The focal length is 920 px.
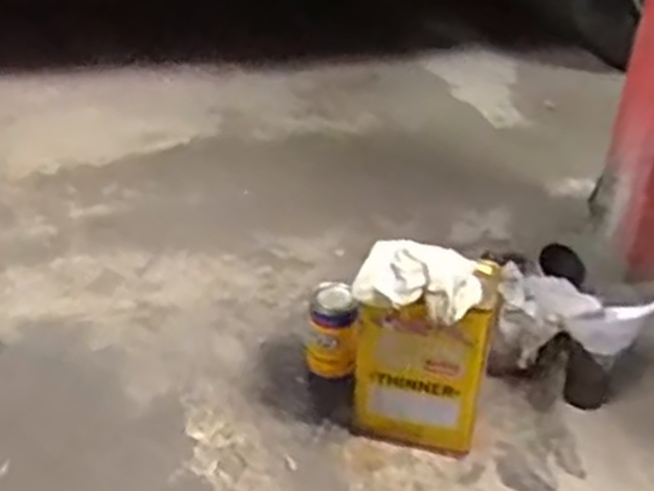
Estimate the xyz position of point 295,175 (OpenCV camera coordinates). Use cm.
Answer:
(-6.9, -15.5, 202.9)

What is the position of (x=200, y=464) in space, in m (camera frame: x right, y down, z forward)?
(-0.173, 0.300, 1.253)

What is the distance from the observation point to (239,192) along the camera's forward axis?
194.3 cm

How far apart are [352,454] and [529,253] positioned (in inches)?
25.31

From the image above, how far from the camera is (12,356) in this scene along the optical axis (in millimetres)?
1315

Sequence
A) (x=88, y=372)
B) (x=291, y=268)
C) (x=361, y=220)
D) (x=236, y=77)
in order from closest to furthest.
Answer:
(x=88, y=372) → (x=291, y=268) → (x=361, y=220) → (x=236, y=77)

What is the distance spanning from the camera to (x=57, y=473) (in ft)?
3.98

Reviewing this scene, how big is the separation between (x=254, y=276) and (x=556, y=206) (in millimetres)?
657

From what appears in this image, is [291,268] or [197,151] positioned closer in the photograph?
[291,268]

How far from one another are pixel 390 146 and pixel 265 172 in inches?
11.22

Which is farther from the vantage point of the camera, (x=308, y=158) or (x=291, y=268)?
(x=308, y=158)

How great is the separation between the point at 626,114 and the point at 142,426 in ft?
3.08

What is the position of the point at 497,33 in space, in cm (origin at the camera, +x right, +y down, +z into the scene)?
(44.2, -55.1, 240.9)

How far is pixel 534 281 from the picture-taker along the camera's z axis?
1391 millimetres

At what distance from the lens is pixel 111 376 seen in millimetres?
1388

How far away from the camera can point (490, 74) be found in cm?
246.5

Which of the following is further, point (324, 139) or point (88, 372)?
point (324, 139)

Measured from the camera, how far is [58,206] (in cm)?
190.8

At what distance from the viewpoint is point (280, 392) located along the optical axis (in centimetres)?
137.8

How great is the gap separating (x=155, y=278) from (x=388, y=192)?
22.47 inches

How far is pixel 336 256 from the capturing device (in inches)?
69.44

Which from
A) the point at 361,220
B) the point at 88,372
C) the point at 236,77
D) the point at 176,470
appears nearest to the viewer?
the point at 176,470

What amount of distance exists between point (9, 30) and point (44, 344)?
127.3 cm
